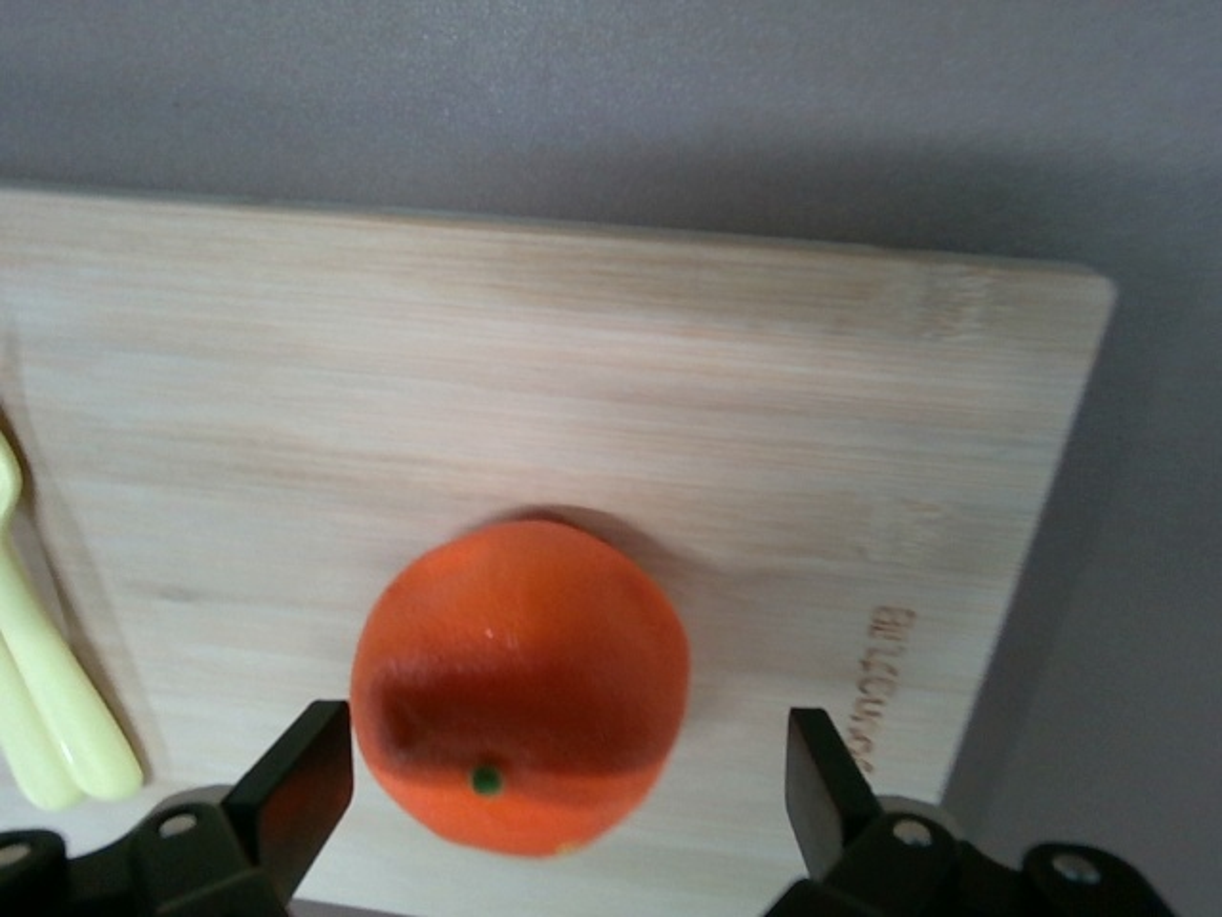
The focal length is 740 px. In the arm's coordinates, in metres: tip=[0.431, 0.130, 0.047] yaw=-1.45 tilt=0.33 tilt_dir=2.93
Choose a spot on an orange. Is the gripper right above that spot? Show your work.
Orange: at (518, 682)
Spot straight below the gripper: (570, 746)
Offset right in the image ~ -0.008 m
Offset up in the image ~ 0.025 m
Image right, in the arm's axes = (cos(yaw), sin(yaw)) = (cos(-1.45), sin(-1.45)) = (0.121, -0.993)
Image up, in the arm's axes = (-sin(yaw), cos(yaw)) = (0.993, 0.121)
Move = offset right * image right + offset up * image up = -0.008 * (0.121, -0.993) + 0.025 * (0.993, 0.121) = (0.024, 0.011) m
Target = tip + move = (0.431, 0.130) + (0.024, 0.011) = (0.455, 0.141) m
Length of the move = sqrt(0.024**2 + 0.011**2) = 0.026 m
Lined up (within 0.02 m)? 0.026 >= 0.02, so no
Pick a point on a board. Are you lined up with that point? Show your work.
Board: at (573, 381)
Spot straight below the gripper: (570, 746)
Offset right in the image ~ -0.002 m
Offset up in the image ~ 0.073 m
Image right, in the arm's axes = (cos(yaw), sin(yaw)) = (cos(-1.45), sin(-1.45)) = (0.121, -0.993)
Image up, in the arm's axes = (-sin(yaw), cos(yaw)) = (0.993, 0.121)
Move = offset right * image right + offset up * image up = -0.002 * (0.121, -0.993) + 0.073 * (0.993, 0.121) = (0.072, 0.011) m
Target = tip + move = (0.431, 0.130) + (0.072, 0.011) = (0.503, 0.141) m
Length of the move = sqrt(0.072**2 + 0.011**2) = 0.073 m
Lined up (within 0.02 m)? 0.073 >= 0.02, so no
